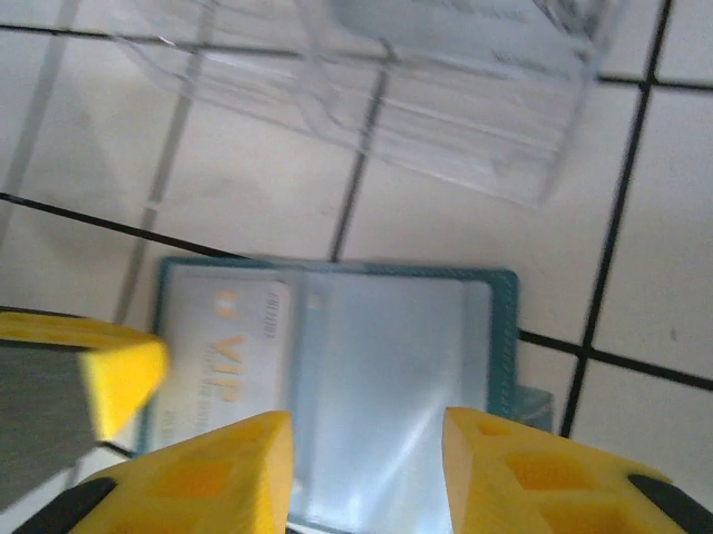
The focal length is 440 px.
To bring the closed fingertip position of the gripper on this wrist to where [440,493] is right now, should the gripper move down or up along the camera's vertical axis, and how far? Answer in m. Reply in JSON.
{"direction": "down", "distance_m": 0.042}

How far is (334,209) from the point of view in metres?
0.186

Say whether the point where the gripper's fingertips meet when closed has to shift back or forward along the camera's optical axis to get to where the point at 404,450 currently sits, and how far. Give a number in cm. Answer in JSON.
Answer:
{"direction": "forward", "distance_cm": 6.3}

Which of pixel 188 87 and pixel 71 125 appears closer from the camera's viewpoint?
pixel 188 87

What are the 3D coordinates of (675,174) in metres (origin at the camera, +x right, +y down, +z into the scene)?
(0.110, -0.034, 0.150)

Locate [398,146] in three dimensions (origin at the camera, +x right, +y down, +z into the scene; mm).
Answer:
(17, -52, 181)

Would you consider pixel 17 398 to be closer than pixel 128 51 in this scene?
Yes

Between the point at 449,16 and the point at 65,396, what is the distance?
0.577 feet

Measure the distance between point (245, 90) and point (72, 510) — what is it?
19.1cm

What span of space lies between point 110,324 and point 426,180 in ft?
0.474

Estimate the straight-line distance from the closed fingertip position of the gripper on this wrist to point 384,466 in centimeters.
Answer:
7.4

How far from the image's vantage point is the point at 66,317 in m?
0.178

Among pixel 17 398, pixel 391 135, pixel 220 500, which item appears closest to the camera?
pixel 220 500

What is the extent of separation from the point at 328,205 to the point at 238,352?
0.071m

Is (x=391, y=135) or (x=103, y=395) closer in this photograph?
(x=103, y=395)

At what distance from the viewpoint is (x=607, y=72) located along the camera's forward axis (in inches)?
6.33

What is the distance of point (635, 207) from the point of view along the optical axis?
0.501 ft

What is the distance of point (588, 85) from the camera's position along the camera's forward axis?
16.2 centimetres

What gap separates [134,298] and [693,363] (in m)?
0.228

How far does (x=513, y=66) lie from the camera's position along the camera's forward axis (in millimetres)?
170

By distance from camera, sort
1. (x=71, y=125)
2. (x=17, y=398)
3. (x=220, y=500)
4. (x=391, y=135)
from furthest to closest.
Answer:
(x=71, y=125) → (x=391, y=135) → (x=17, y=398) → (x=220, y=500)

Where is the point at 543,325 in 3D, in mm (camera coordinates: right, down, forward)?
(66, 19, 156)

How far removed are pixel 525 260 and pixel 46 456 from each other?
0.177m

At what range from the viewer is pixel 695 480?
0.451ft

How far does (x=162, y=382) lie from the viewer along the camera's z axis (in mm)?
189

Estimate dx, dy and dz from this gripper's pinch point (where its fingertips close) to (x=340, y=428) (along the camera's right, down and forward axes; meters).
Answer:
(-0.008, 0.024, 0.071)

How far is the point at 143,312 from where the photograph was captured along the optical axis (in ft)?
0.683
